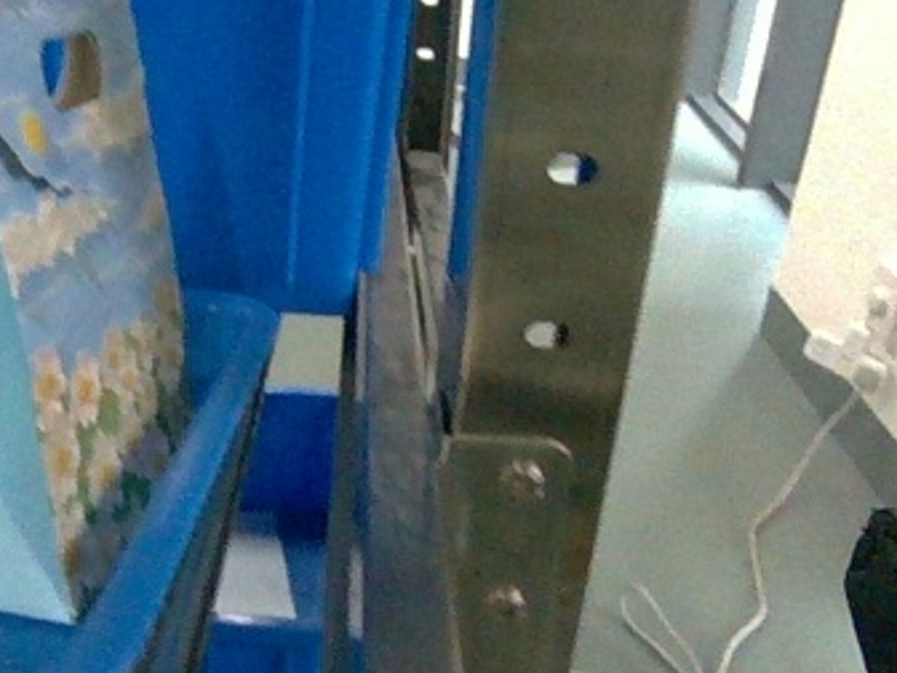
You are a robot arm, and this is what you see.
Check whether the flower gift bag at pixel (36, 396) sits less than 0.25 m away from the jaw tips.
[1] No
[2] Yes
2
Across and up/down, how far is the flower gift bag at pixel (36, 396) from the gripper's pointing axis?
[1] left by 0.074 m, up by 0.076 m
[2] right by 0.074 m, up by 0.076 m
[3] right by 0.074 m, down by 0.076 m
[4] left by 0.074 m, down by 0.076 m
4
